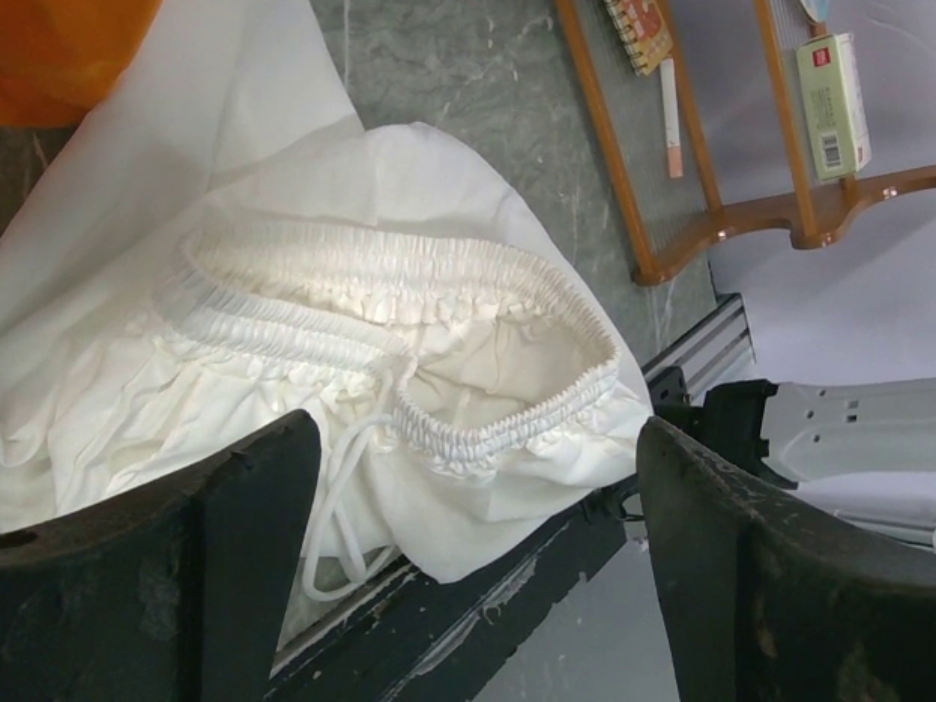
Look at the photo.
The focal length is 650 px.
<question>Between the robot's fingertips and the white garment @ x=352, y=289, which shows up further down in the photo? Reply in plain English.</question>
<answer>The robot's fingertips are further down in the photo.</answer>
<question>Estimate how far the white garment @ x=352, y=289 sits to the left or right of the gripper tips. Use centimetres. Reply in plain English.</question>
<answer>Measured left/right from the fingertips, the white garment @ x=352, y=289 sits 6.9 centimetres left.</answer>
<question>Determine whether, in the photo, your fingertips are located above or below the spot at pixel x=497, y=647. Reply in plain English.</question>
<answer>The fingertips appear above the spot at pixel x=497, y=647 in the photo.</answer>
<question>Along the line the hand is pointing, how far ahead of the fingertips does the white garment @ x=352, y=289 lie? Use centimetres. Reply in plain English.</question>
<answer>Along where the gripper points, the separation between its tips and the white garment @ x=352, y=289 is 14.1 centimetres.</answer>
